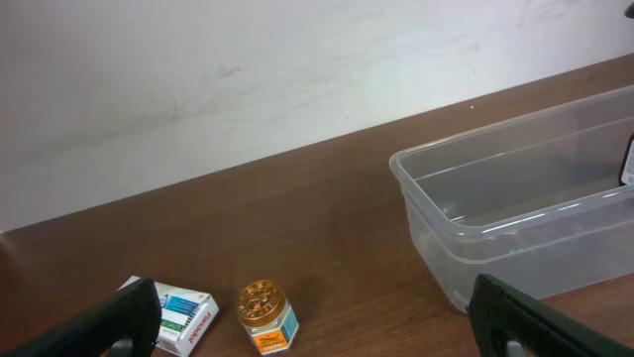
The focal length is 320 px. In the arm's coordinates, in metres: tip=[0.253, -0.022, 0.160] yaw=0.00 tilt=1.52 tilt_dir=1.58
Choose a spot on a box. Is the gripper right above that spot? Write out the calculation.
Box: pixel (188, 305)
Where the gripper would land: below the picture
Offset right in the picture ~ -0.158 m
Offset up in the picture ~ 0.138 m
Picture right, in the arm's axes = (cos(yaw), sin(yaw)) = (cos(0.00), sin(0.00)) = (1.000, 0.000)
Picture up, in the arm's axes = (-sin(yaw), cos(yaw)) = (0.000, 1.000)
Move = offset right * picture right + offset up * picture up = -0.158 * (1.000, 0.000) + 0.138 * (0.000, 1.000) = (-0.158, 0.138) m
New position = tip + move = (0.253, -0.022) + (-0.158, 0.138) = (0.095, 0.116) m
Length of the move = sqrt((-0.158)**2 + 0.138**2) = 0.210 m
Lined up (within 0.02 m)? 0.210 >= 0.02, so no
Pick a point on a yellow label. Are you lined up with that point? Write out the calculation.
Yellow label: pixel (271, 341)
Where the gripper would land: below the picture
Offset right in the picture ~ -0.074 m
Offset up in the picture ~ 0.098 m
Picture right, in the arm's axes = (cos(yaw), sin(yaw)) = (cos(0.00), sin(0.00)) = (1.000, 0.000)
Picture up, in the arm's axes = (-sin(yaw), cos(yaw)) = (0.000, 1.000)
Move = offset right * picture right + offset up * picture up = -0.074 * (1.000, 0.000) + 0.098 * (0.000, 1.000) = (-0.074, 0.098) m
New position = tip + move = (0.253, -0.022) + (-0.074, 0.098) = (0.179, 0.076) m
Length of the move = sqrt((-0.074)**2 + 0.098**2) = 0.123 m
Lined up (within 0.02 m)? 0.123 >= 0.02, so no
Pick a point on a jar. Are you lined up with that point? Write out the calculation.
Jar: pixel (264, 308)
Where the gripper would land: below the picture
Offset right in the picture ~ -0.071 m
Offset up in the picture ~ 0.105 m
Picture right, in the arm's axes = (cos(yaw), sin(yaw)) = (cos(0.00), sin(0.00)) = (1.000, 0.000)
Picture up, in the arm's axes = (-sin(yaw), cos(yaw)) = (0.000, 1.000)
Move = offset right * picture right + offset up * picture up = -0.071 * (1.000, 0.000) + 0.105 * (0.000, 1.000) = (-0.071, 0.105) m
New position = tip + move = (0.253, -0.022) + (-0.071, 0.105) = (0.182, 0.083) m
Length of the move = sqrt((-0.071)**2 + 0.105**2) = 0.127 m
Lined up (within 0.02 m)? 0.127 >= 0.02, so no
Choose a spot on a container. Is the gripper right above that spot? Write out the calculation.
Container: pixel (525, 216)
Where the gripper would land: below the picture
Offset right in the picture ~ 0.120 m
Offset up in the picture ~ 0.101 m
Picture right, in the arm's axes = (cos(yaw), sin(yaw)) = (cos(0.00), sin(0.00)) = (1.000, 0.000)
Picture up, in the arm's axes = (-sin(yaw), cos(yaw)) = (0.000, 1.000)
Move = offset right * picture right + offset up * picture up = 0.120 * (1.000, 0.000) + 0.101 * (0.000, 1.000) = (0.120, 0.101) m
New position = tip + move = (0.253, -0.022) + (0.120, 0.101) = (0.373, 0.079) m
Length of the move = sqrt(0.120**2 + 0.101**2) = 0.157 m
Lined up (within 0.02 m)? 0.157 >= 0.02, so no
